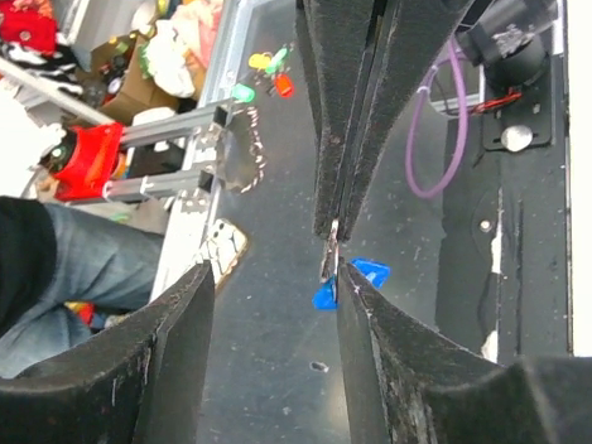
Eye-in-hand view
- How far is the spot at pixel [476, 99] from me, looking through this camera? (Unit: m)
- 0.57 m
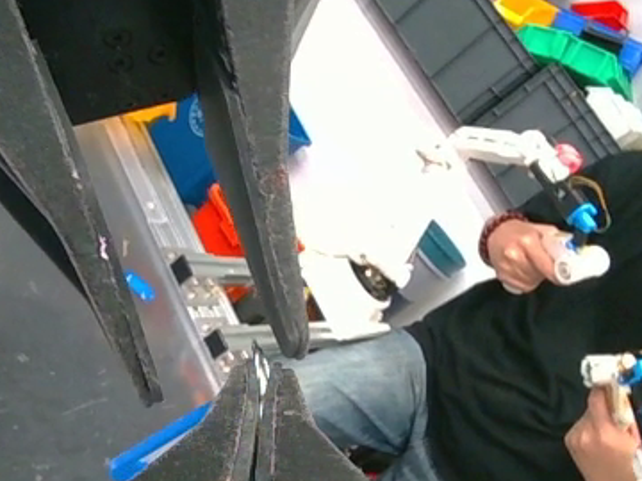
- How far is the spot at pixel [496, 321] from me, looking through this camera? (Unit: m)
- 1.17 m
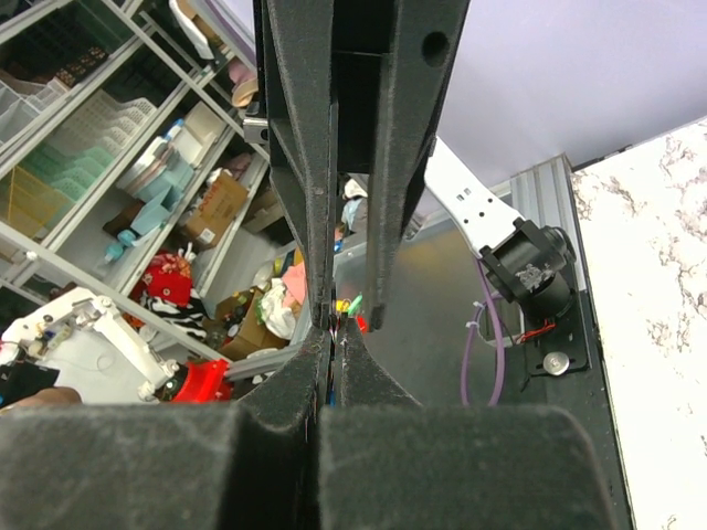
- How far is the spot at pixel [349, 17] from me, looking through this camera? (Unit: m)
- 0.12 m
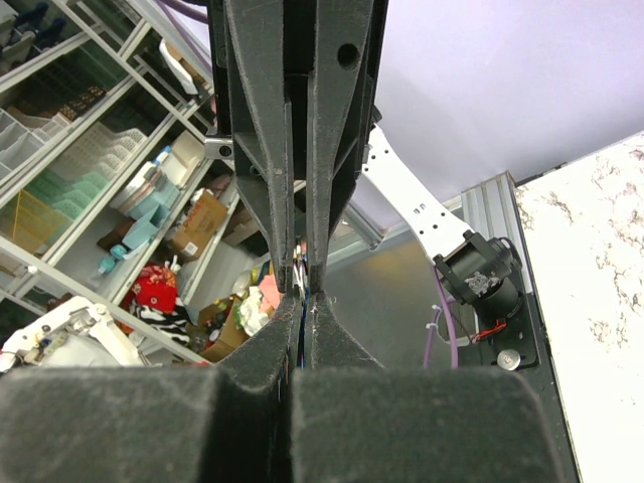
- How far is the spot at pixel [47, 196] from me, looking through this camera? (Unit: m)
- 1.93 m
